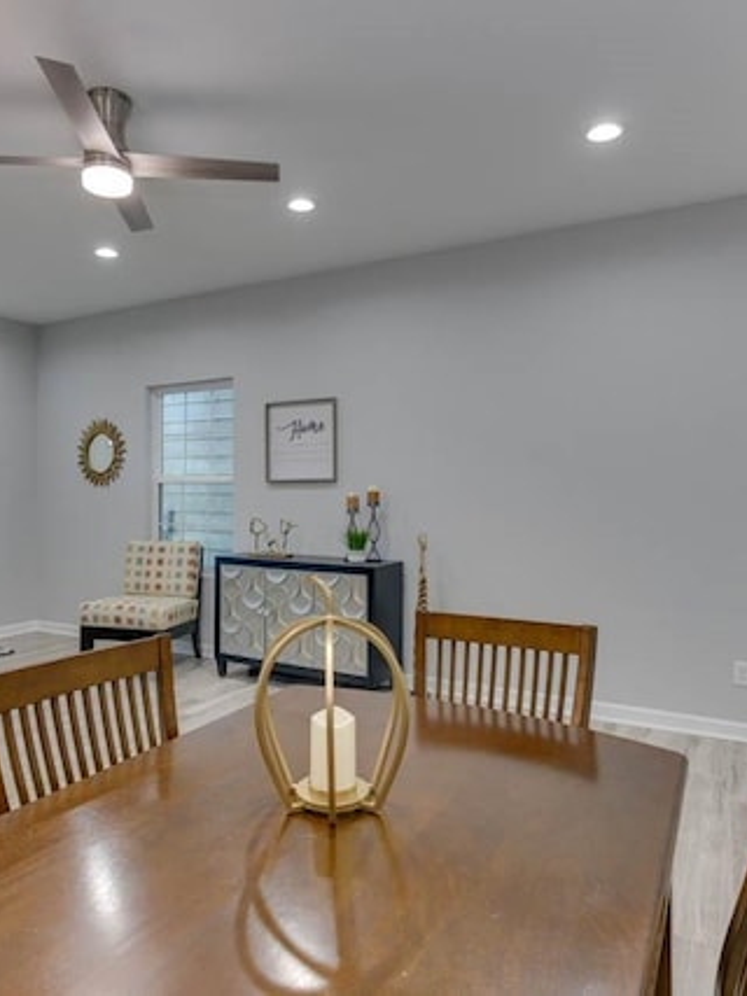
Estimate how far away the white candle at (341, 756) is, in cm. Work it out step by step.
Edge pixels: (338, 705), (337, 795)
True span ≈ 14.1 cm
Span in pixels = √((338 − 337)² + (795 − 705)²) = 90 px
Focal length ≈ 720 px
Depth = focal length × true span ÷ span in pixels = 720 × 14.1 ÷ 90 = 112.8 cm
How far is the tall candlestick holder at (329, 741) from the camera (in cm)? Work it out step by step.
Edge pixels: (329, 585), (291, 813)
True span ≈ 35.9 cm
Span in pixels = √((329 − 291)² + (813 − 585)²) = 231 px
Depth = focal length × true span ÷ span in pixels = 720 × 35.9 ÷ 231 = 111.9 cm
